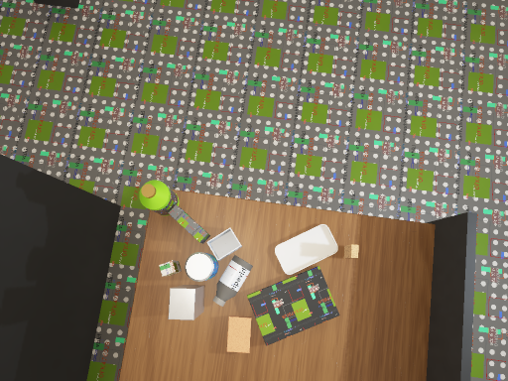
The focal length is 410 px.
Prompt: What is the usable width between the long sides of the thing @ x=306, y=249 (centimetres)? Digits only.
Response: 7.6

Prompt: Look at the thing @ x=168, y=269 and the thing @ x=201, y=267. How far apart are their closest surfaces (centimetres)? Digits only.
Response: 2.9

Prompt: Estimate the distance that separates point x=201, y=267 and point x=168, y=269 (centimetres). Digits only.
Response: 9.6

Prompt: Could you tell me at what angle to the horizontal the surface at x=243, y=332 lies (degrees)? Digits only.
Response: 0

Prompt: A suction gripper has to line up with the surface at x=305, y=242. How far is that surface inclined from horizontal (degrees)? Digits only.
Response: 0

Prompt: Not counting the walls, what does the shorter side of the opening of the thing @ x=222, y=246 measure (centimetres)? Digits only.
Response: 4.8

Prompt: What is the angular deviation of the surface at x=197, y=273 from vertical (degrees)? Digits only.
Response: 89

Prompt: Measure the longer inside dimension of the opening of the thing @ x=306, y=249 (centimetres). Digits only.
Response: 14.7

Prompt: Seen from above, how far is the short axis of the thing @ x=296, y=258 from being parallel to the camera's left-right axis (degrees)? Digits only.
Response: 68

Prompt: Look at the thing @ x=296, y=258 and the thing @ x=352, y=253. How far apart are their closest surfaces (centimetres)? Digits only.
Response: 1.8

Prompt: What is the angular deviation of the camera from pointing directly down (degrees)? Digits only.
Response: 10

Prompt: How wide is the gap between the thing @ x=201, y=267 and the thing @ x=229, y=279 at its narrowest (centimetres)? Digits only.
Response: 1.6

